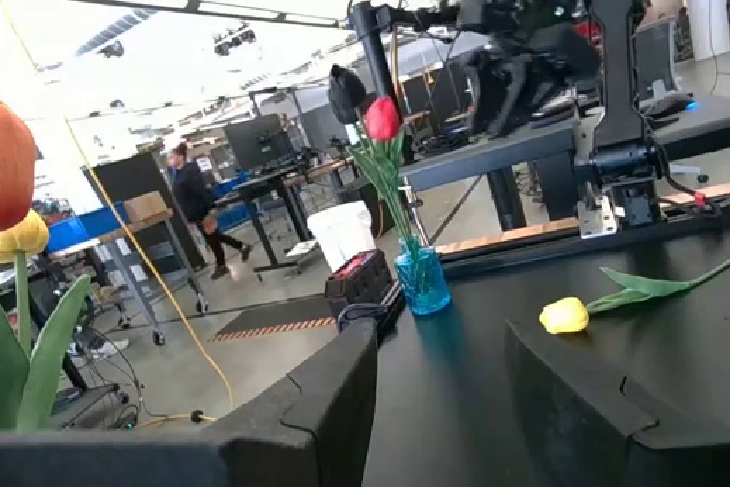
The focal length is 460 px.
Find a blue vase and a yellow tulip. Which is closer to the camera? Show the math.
Blue vase: at (419, 272), depth ≈ 63.8 cm
Yellow tulip: at (563, 315), depth ≈ 47.9 cm
Comparison: 47.9 < 63.8
Closer to the camera: yellow tulip
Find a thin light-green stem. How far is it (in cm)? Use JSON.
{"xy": [23, 308], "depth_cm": 23.2}
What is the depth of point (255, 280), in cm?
443.5
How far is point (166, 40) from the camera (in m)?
4.831
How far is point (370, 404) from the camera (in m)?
0.092
